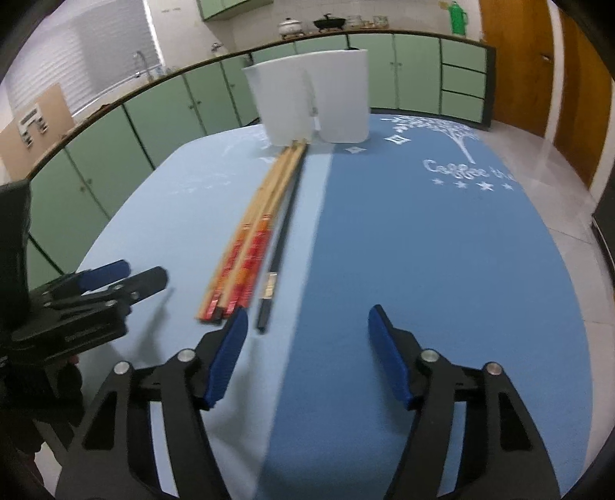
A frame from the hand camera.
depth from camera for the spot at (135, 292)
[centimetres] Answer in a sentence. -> The estimated depth of the spot at (135, 292) from the camera is 12.5 centimetres.
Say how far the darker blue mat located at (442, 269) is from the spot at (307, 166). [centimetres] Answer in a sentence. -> The distance separating the darker blue mat located at (442, 269) and the spot at (307, 166) is roughly 17.8 centimetres.
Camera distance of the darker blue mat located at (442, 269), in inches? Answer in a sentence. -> The z-distance from the camera to the darker blue mat located at (442, 269) is 5.4 inches.
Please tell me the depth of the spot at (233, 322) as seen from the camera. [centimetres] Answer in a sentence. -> The estimated depth of the spot at (233, 322) from the camera is 10.0 centimetres.
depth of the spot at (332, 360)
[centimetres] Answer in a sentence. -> In this image, the depth of the spot at (332, 360) is roughly 11.6 centimetres.
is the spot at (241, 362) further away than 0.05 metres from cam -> yes
